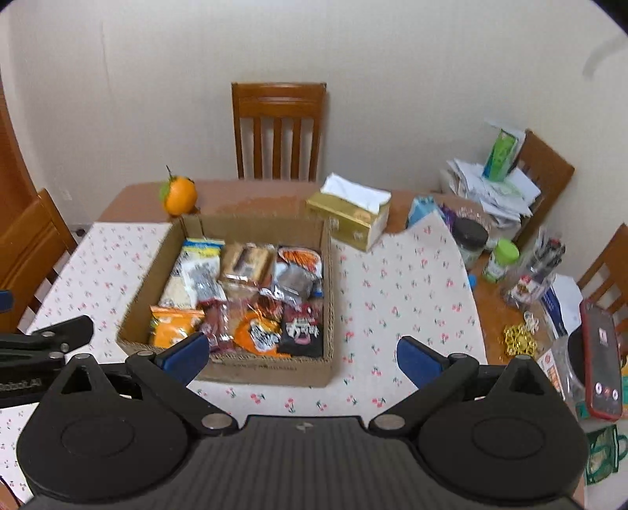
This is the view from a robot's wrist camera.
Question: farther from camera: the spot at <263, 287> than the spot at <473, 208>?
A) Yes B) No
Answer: B

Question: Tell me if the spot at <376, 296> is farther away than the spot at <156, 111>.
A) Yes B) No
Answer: B

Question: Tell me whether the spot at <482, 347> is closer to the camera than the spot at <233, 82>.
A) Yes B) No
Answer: A

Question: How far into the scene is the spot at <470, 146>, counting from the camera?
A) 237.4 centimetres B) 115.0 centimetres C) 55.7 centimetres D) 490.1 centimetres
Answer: B

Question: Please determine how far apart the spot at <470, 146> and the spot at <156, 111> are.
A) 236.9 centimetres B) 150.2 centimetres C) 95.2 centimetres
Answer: B

